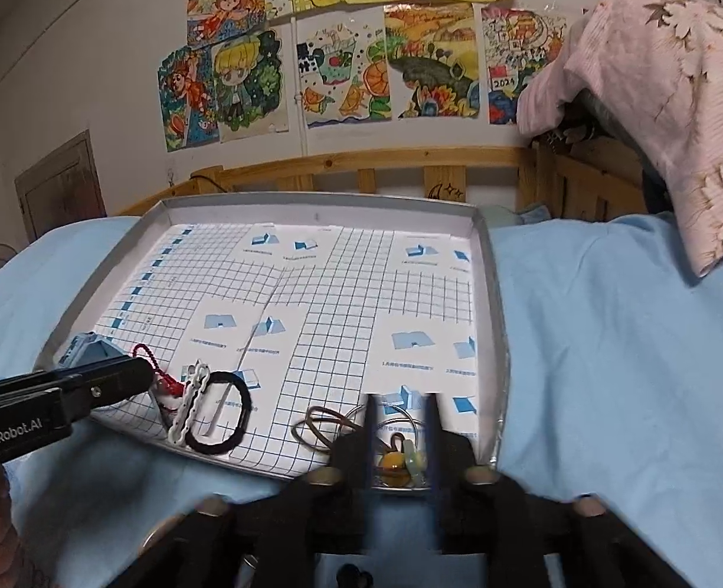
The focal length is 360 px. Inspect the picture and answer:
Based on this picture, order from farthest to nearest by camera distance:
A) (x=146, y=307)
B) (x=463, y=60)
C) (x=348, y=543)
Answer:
(x=463, y=60), (x=146, y=307), (x=348, y=543)

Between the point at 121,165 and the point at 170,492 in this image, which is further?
the point at 121,165

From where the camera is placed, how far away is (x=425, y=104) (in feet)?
3.056

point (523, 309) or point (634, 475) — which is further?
point (523, 309)

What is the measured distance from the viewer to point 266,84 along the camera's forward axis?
0.972m

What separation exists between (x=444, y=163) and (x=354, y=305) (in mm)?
818

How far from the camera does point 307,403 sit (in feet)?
0.692

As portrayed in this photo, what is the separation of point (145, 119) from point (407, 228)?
129.7cm

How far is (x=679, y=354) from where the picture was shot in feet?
0.506

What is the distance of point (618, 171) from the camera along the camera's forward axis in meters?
0.522

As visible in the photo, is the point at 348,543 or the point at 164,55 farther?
the point at 164,55

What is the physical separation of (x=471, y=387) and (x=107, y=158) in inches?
64.70

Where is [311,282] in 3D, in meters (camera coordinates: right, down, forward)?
(-0.040, -0.009, 0.289)

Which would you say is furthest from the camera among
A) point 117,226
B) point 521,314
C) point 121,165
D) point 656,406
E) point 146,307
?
point 121,165

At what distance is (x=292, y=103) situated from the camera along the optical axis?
0.994 meters

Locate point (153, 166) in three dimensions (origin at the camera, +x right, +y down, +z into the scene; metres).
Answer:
(-0.809, -0.494, 1.172)

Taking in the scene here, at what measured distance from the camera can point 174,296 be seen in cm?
28.7

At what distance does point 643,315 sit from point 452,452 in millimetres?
199

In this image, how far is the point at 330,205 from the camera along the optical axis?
344mm

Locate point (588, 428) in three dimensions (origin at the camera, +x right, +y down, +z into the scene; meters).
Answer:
(0.108, 0.064, 0.140)

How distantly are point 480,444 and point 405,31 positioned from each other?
3.476ft

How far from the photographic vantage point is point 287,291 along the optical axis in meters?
0.285

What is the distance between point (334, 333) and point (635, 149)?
46.2cm
